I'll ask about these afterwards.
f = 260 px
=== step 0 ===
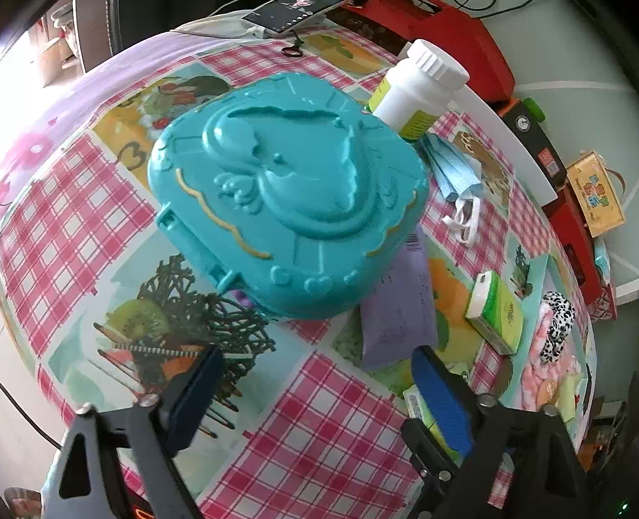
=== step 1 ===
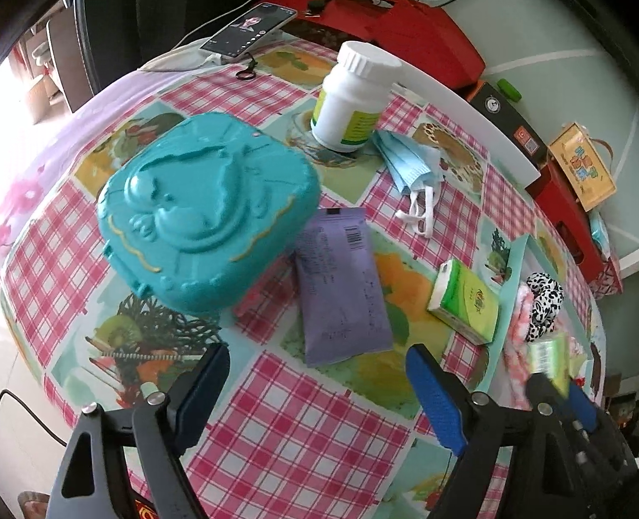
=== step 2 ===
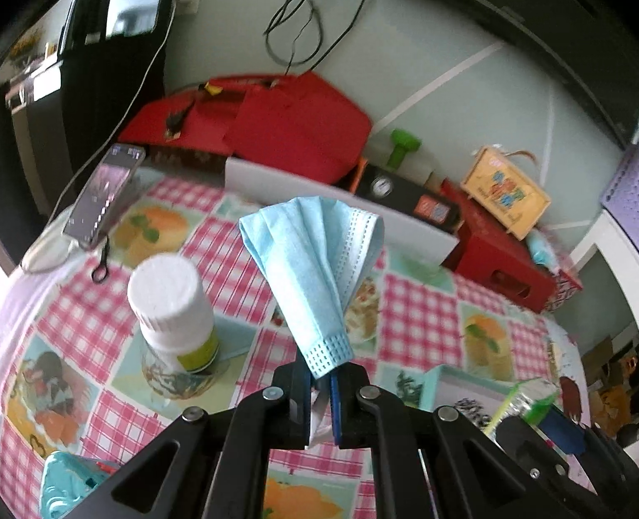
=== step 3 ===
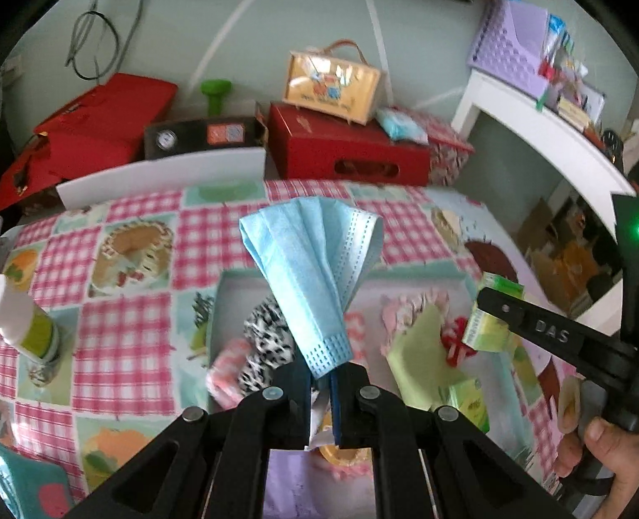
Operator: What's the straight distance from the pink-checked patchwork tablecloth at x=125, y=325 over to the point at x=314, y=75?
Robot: 55.7 cm
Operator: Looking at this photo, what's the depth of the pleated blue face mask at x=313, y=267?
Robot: 10.7 cm
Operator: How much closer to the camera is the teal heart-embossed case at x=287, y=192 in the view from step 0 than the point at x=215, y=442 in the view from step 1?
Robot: 5.3 cm
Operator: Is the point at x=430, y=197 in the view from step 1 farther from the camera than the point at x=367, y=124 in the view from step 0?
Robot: yes
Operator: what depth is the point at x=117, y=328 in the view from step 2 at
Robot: 18.7 cm
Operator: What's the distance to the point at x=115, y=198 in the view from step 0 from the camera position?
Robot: 12.1 cm
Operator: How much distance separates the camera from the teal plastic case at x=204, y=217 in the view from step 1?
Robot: 7.6 cm
